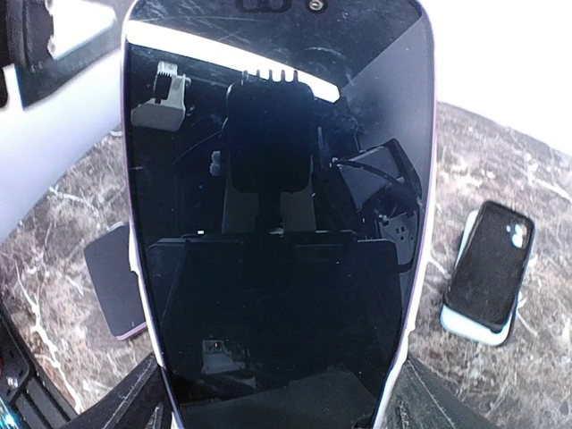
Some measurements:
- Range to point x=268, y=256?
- 2.7 in
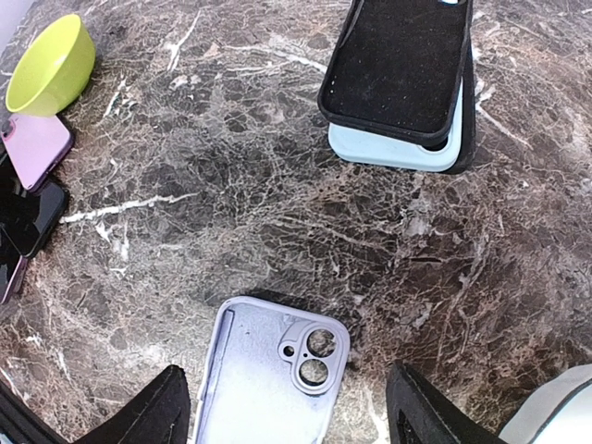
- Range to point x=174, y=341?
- 7.3 in
